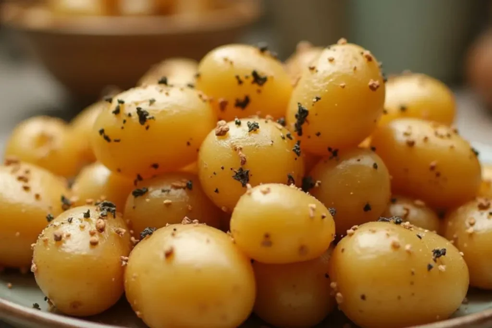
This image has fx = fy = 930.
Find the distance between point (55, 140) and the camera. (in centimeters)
About 36.7 cm from the camera.
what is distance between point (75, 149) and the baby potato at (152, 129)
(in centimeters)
9.0 cm
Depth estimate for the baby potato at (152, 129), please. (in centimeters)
Around 29.5 cm.
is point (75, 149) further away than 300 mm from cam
Yes.
